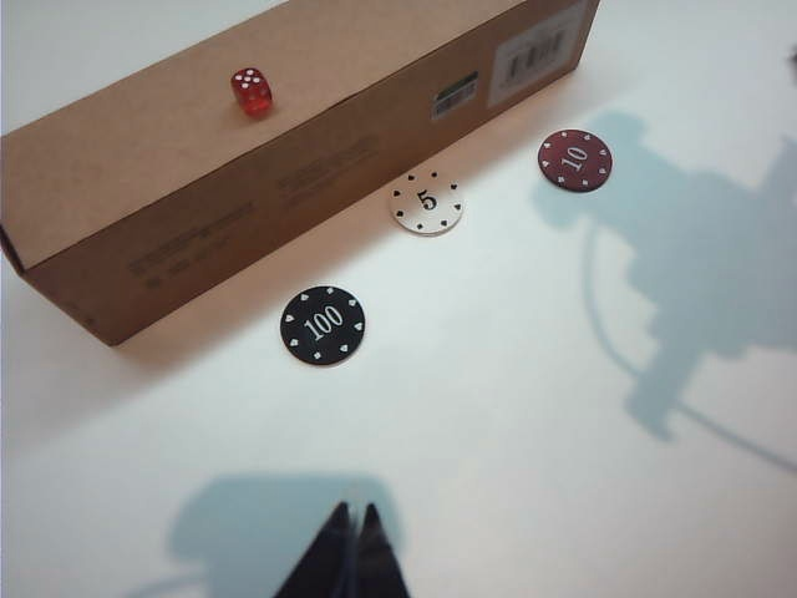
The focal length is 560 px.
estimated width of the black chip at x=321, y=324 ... 4 cm
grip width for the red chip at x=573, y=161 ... 4 cm
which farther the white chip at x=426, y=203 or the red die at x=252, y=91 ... the white chip
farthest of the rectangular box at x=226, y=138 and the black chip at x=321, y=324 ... the black chip
